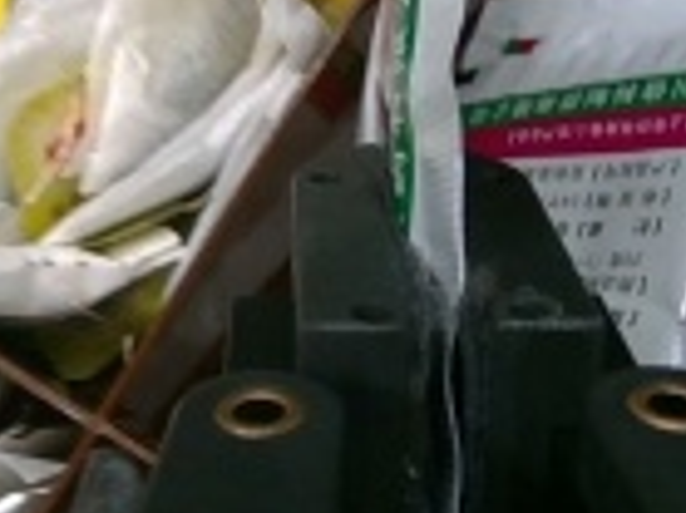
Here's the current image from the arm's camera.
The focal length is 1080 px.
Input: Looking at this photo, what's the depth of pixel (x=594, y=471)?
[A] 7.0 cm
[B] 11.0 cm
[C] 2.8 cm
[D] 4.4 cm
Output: A
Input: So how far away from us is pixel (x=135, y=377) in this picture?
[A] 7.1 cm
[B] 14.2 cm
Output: B
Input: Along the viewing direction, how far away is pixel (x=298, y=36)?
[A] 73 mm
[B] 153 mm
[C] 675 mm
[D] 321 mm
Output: B
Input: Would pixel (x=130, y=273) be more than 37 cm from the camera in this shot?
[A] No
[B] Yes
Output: A
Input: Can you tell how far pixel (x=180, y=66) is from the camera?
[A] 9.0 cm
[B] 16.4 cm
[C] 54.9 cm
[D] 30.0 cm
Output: B
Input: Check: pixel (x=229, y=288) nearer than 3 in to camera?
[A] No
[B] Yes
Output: A
